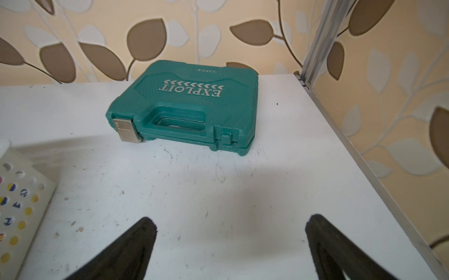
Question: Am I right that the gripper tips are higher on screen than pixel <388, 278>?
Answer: Yes.

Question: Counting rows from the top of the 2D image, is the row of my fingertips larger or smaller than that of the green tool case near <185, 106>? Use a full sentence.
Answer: The row number is larger for the fingertips.

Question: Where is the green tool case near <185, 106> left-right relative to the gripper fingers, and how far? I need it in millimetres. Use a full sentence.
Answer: The lateral move that lines the hand up with the green tool case near <185, 106> is 72 mm left.

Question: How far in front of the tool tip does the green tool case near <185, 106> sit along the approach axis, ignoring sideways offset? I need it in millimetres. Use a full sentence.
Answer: In the pointing direction, the distance still to close between the jaws and the green tool case near <185, 106> is 193 mm.

